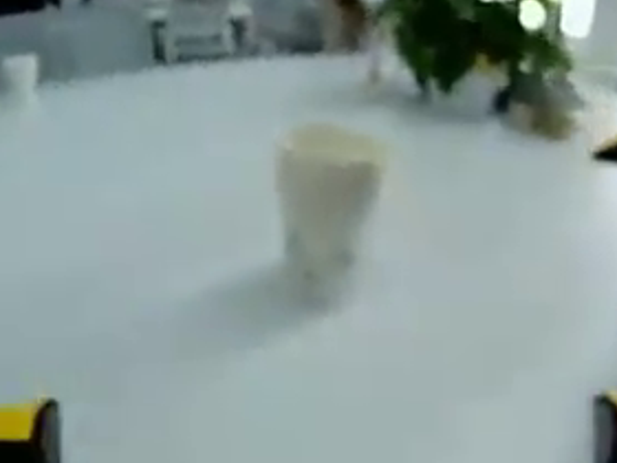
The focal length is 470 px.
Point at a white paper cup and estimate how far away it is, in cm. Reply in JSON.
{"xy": [327, 164], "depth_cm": 29.8}
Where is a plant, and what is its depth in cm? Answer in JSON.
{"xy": [455, 25], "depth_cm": 76.4}
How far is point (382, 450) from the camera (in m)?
0.23
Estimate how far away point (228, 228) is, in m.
0.43
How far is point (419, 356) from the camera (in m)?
0.30
